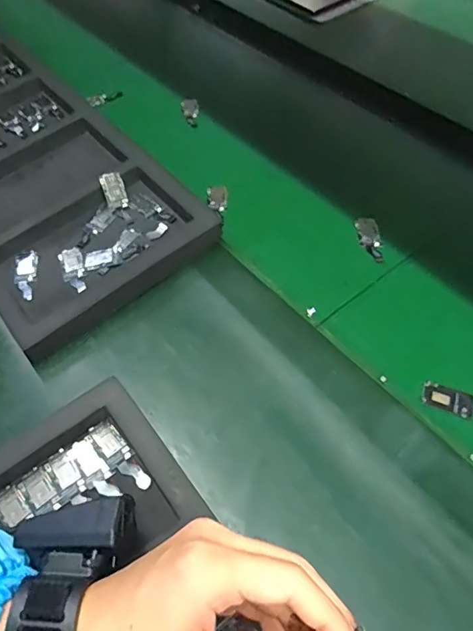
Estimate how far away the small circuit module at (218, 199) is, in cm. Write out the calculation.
Edges: (221, 186), (221, 213)
Actual size ≈ 3.1 cm
Apparent size = 213 − 186 = 27 px
Focal length ≈ 480 px
Depth = focal length × actual size ÷ apparent size = 480 × 3.1 ÷ 27 = 55.1 cm
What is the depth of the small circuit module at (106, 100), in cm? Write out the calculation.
Edges: (88, 102), (123, 92)
Actual size ≈ 5.1 cm
Apparent size = √((123 − 88)² + (102 − 92)²) = 36 px
Depth = focal length × actual size ÷ apparent size = 480 × 5.1 ÷ 36 = 68.0 cm
